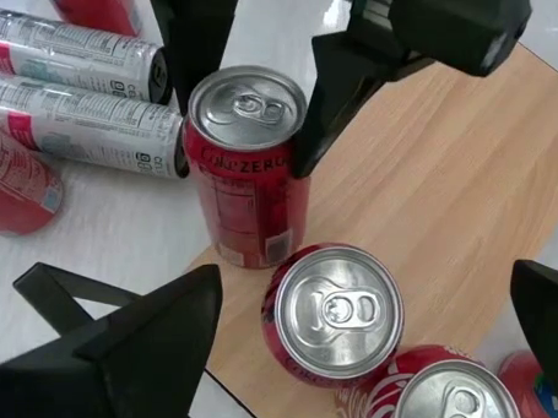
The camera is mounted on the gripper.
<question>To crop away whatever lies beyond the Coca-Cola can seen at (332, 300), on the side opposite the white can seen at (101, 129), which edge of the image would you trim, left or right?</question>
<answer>Right.</answer>
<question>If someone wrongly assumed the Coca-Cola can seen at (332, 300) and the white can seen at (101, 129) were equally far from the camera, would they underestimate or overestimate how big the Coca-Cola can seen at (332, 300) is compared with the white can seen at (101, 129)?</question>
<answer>Overestimate.</answer>
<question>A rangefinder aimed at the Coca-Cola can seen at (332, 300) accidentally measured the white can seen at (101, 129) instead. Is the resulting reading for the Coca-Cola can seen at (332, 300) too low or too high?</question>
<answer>Too high.</answer>
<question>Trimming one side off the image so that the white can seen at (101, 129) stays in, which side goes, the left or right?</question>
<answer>Right.</answer>
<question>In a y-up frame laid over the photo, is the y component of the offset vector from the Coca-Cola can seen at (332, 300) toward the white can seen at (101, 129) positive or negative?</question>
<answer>Positive.</answer>
